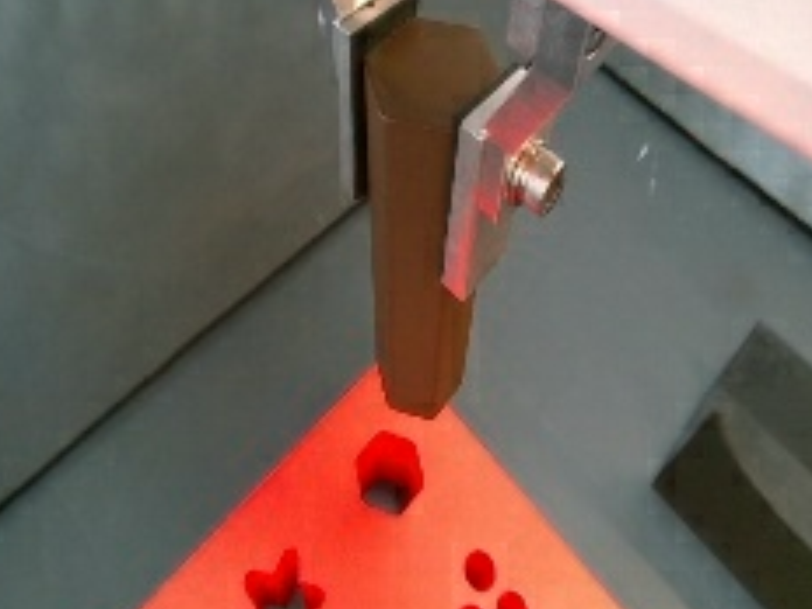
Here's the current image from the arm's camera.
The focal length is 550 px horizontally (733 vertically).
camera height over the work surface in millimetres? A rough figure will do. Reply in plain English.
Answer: It's 315 mm up.
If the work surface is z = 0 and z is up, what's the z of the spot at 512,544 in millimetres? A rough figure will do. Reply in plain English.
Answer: Its height is 50 mm.
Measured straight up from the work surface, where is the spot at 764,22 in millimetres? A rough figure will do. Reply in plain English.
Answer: Its height is 281 mm.
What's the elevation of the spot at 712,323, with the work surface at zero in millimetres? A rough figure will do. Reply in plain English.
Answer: It's 0 mm up.
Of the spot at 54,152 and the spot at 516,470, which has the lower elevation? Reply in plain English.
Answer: It's the spot at 516,470.
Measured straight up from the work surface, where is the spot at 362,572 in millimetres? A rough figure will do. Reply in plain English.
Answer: It's 49 mm up.
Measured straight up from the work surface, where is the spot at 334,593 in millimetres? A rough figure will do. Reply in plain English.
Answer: It's 49 mm up.
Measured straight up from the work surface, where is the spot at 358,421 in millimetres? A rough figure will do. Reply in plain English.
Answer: It's 49 mm up.
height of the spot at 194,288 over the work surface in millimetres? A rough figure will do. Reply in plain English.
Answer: It's 24 mm up.
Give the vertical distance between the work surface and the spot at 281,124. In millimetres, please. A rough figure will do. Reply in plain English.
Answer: It's 57 mm up.
